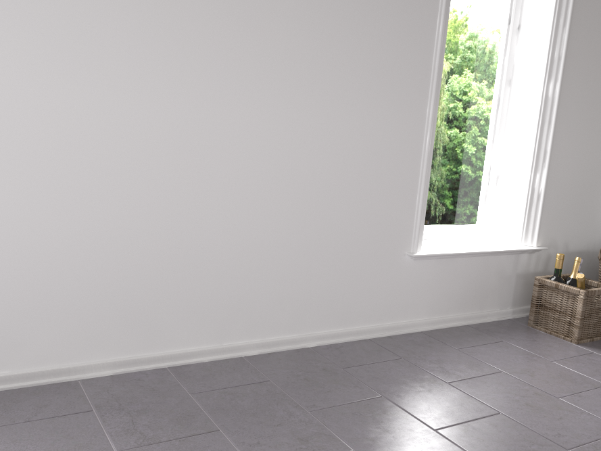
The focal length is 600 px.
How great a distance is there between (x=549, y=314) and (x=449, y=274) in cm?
55

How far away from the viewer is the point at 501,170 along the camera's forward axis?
322 centimetres

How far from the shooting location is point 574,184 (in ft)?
10.6

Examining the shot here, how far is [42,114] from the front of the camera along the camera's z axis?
181cm

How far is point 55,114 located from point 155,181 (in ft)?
1.24

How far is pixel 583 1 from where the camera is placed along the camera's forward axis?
2.98m

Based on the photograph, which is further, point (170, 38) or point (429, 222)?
point (429, 222)

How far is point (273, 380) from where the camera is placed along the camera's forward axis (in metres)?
2.12

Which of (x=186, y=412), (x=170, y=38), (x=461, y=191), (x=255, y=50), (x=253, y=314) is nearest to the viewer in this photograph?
(x=186, y=412)

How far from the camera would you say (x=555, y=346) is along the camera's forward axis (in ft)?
8.97

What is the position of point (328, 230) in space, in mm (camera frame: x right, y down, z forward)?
(113, 22, 2436)

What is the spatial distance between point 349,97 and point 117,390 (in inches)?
54.1

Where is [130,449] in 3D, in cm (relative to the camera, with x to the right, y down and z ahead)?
(-46, 60, 161)

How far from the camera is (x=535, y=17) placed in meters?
3.03

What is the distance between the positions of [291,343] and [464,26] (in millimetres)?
1778

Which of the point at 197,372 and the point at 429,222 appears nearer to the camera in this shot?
the point at 197,372

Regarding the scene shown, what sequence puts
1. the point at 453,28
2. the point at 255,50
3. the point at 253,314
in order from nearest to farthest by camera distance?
1. the point at 255,50
2. the point at 253,314
3. the point at 453,28

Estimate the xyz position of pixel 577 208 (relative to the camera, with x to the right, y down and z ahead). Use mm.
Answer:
(1504, -92, 3265)

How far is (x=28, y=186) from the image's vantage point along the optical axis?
183cm

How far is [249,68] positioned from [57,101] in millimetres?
665

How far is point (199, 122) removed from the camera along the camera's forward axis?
2072 millimetres

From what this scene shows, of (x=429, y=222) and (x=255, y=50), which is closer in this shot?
(x=255, y=50)

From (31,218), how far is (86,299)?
0.32m
